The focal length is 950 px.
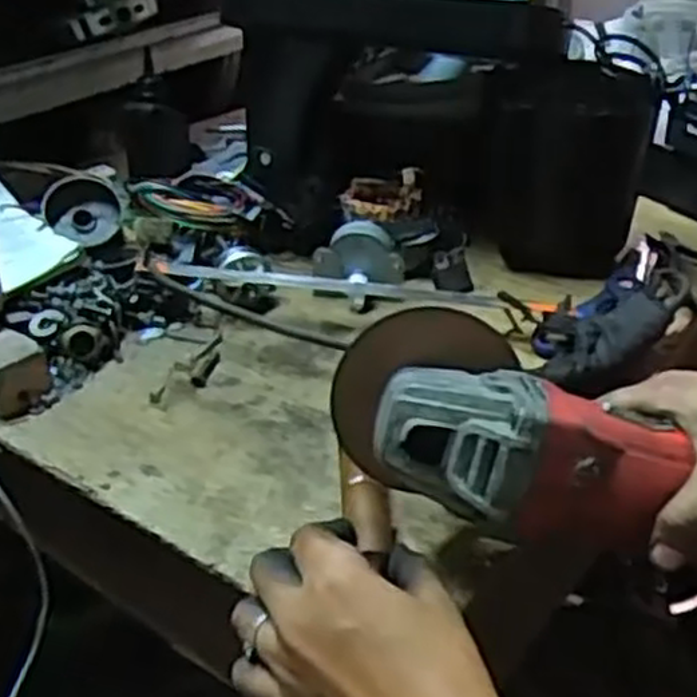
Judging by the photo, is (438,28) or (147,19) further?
(147,19)

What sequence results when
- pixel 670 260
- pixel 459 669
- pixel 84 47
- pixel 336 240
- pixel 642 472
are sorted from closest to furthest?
pixel 459 669 → pixel 642 472 → pixel 336 240 → pixel 670 260 → pixel 84 47

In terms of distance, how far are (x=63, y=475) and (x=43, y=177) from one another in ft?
1.223

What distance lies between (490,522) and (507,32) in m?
0.376

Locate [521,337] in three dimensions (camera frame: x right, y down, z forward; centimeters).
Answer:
(12.0, -0.8, 65.9)

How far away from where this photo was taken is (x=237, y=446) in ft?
1.855

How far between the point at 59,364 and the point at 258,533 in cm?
19.9

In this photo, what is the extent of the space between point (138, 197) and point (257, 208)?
0.316 feet

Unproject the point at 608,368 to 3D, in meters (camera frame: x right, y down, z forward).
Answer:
(0.163, 0.012, 0.596)

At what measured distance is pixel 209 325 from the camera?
2.220ft

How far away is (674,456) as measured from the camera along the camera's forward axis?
1.400ft

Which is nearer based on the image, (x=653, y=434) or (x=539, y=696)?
(x=653, y=434)

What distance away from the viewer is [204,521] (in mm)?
512

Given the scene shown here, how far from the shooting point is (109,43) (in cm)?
94.7

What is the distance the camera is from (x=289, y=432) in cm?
57.6

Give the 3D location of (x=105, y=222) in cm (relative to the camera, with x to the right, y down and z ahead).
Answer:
(-18.9, -9.8, 74.0)

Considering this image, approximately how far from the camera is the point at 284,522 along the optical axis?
1.668 ft

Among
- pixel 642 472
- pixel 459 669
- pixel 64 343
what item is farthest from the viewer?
pixel 64 343

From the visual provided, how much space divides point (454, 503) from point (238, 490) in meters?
0.144

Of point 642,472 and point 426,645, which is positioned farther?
point 642,472

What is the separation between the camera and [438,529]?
1.646 ft

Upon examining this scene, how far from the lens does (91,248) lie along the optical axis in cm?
70.5

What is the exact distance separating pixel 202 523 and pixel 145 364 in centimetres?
16.1
